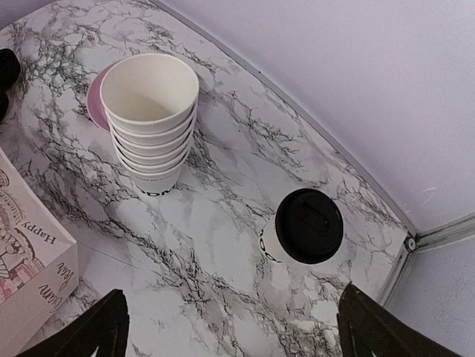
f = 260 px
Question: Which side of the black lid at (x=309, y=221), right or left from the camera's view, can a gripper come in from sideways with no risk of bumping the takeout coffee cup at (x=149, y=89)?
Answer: right

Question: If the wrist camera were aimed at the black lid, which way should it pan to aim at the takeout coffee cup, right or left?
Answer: left

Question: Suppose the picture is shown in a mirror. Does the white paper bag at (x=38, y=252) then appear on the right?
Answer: yes

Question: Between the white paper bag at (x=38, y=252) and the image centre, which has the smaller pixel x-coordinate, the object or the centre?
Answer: the object

